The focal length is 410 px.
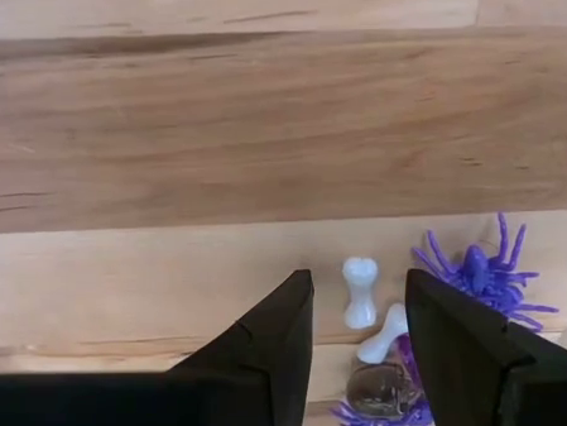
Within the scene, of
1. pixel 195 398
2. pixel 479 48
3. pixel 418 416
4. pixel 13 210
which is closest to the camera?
pixel 195 398

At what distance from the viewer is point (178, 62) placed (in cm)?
7.8

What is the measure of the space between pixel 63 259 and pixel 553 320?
0.475ft

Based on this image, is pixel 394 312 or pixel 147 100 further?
pixel 394 312

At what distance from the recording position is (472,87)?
0.253 feet

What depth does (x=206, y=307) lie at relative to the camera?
0.121 m

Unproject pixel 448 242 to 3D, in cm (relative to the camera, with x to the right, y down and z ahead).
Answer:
(4.3, 0.8, 10.2)

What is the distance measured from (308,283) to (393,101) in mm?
44

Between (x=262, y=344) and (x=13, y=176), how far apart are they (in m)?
0.070

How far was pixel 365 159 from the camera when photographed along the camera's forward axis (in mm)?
89

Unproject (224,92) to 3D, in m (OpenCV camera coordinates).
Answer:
(-0.011, -0.023, 0.081)

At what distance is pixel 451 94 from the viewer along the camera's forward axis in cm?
7.8

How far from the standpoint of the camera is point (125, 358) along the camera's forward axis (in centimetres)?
13.8

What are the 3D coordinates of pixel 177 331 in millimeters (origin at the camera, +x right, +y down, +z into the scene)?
(-32, 37, 129)

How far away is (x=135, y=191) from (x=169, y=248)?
0.018 m

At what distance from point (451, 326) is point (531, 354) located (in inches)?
0.62

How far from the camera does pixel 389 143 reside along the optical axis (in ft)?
0.282

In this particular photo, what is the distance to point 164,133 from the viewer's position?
0.087 m

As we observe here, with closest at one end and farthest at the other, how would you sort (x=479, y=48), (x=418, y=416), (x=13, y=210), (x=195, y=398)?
(x=195, y=398) < (x=479, y=48) < (x=13, y=210) < (x=418, y=416)

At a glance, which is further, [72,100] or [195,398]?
[72,100]

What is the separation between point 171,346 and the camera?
13.4 cm

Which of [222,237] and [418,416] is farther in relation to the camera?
[418,416]
